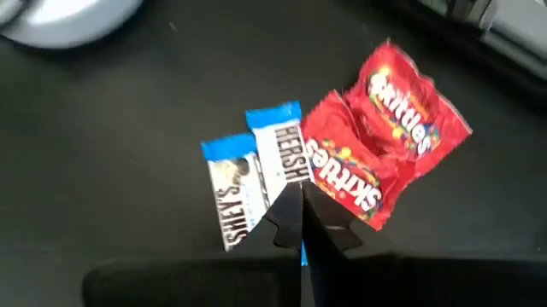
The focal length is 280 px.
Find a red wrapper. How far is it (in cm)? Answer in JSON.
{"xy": [413, 127], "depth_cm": 16.4}
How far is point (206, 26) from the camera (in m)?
0.20
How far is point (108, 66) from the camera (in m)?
0.19
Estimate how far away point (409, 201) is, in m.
0.17
